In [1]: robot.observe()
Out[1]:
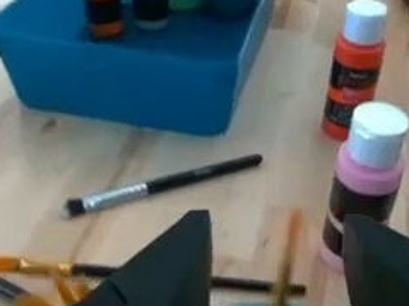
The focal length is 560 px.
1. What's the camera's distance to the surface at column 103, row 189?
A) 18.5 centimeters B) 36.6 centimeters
B)
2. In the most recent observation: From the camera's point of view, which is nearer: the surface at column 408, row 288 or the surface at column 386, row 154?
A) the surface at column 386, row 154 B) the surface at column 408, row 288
B)
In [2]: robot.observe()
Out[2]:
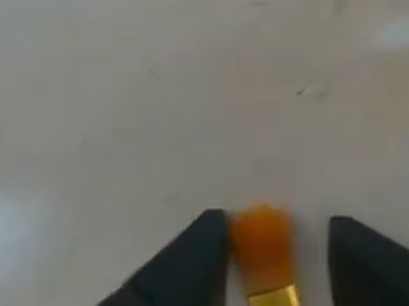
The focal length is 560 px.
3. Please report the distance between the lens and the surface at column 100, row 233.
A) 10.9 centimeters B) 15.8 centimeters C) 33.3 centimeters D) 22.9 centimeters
A)
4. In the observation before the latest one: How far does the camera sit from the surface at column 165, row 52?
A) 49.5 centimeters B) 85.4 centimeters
A)
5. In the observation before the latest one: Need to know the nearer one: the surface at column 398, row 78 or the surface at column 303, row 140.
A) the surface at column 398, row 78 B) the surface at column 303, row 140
B)
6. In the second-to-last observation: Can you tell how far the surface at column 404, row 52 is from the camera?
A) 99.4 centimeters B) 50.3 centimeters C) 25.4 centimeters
B)
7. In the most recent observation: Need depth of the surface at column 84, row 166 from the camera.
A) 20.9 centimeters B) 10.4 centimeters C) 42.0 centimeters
B)
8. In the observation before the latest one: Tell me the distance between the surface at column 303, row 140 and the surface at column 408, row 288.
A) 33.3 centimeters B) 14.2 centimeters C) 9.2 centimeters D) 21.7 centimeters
A)
